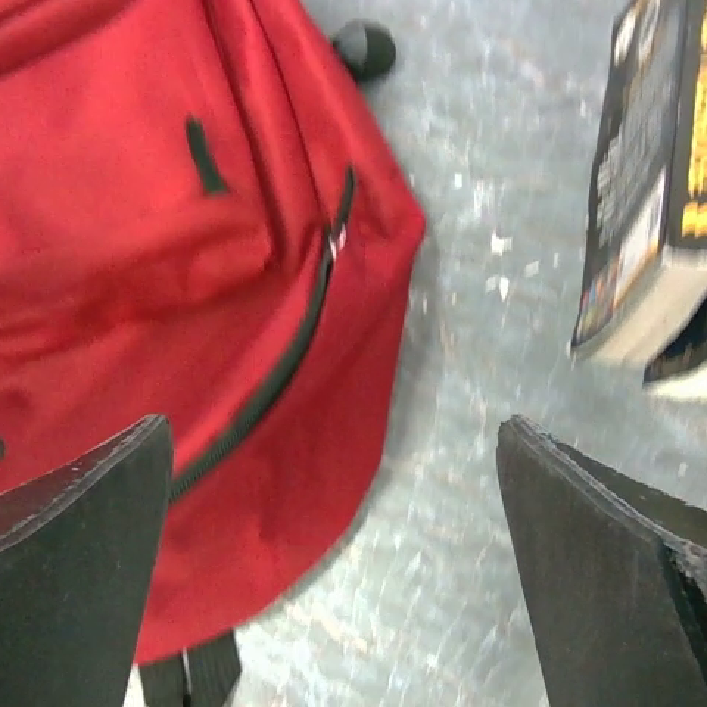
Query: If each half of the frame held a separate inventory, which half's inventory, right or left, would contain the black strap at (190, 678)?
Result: left
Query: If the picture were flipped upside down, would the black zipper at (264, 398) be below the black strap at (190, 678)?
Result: yes
